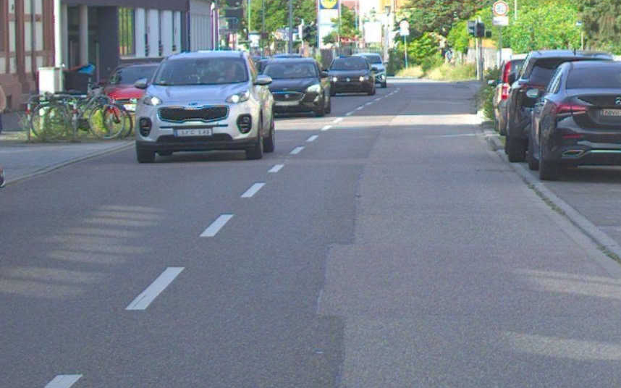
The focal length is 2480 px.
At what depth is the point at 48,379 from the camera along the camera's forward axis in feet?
39.1

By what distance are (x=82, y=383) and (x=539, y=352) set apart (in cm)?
250

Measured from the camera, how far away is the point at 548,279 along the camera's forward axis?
16.8 m

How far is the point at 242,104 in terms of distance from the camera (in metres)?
36.7

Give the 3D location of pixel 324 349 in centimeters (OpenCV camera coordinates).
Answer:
(8, 80, 1285)

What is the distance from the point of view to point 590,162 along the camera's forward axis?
2916cm

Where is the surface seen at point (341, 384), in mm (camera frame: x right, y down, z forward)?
(142, 871, 11495)

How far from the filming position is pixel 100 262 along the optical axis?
18.5m

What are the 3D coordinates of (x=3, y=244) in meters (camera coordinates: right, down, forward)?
(-2.52, 0.41, 20.60)

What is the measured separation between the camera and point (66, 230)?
2219 centimetres

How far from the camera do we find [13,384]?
11.6 m

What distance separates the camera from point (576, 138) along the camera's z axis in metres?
29.1

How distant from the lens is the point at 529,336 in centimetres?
1343
